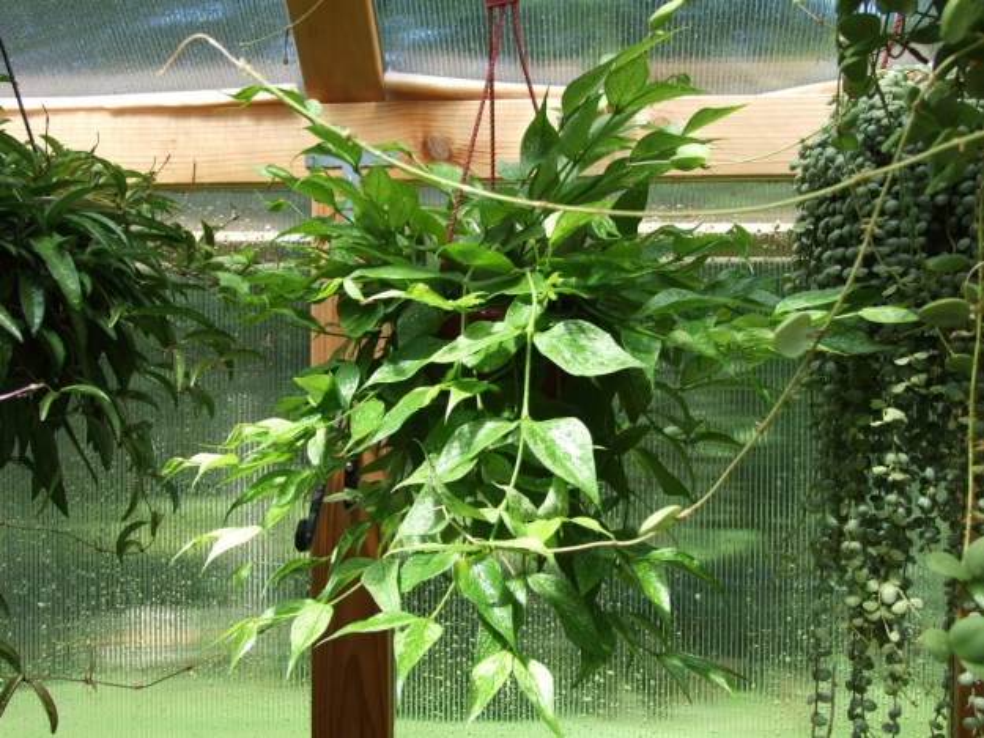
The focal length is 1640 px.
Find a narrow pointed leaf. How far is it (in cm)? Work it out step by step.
Position in the image: (584, 350)
Edge pixels: (534, 335), (644, 365)
Size in pixels = √((644 − 534)² + (365 − 335)²) = 114 px
Real size ≈ 10.1 cm
Depth = focal length × real size ÷ size in pixels = 1640 × 10.1 ÷ 114 = 145.3 cm
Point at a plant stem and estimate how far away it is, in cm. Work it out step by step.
Position in the image: (843, 295)
Edge pixels: (687, 516), (975, 44)
Size in pixels = √((975 − 687)² + (516 − 44)²) = 553 px
Real size ≈ 43.4 cm
Depth = focal length × real size ÷ size in pixels = 1640 × 43.4 ÷ 553 = 128.7 cm
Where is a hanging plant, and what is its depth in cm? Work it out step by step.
Position in the image: (509, 386)
Edge pixels: (402, 675), (666, 8)
Size in pixels = √((666 − 402)² + (675 − 8)²) = 717 px
Real size ≈ 69.6 cm
Depth = focal length × real size ÷ size in pixels = 1640 × 69.6 ÷ 717 = 159.2 cm
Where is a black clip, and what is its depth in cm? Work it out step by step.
Position in the image: (315, 509)
Edge pixels: (295, 546), (356, 461)
Size in pixels = √((356 − 295)² + (546 − 461)²) = 105 px
Real size ≈ 11.2 cm
Depth = focal length × real size ÷ size in pixels = 1640 × 11.2 ÷ 105 = 174.9 cm
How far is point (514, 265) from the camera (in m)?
1.617
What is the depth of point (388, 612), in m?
1.440
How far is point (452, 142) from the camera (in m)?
2.212
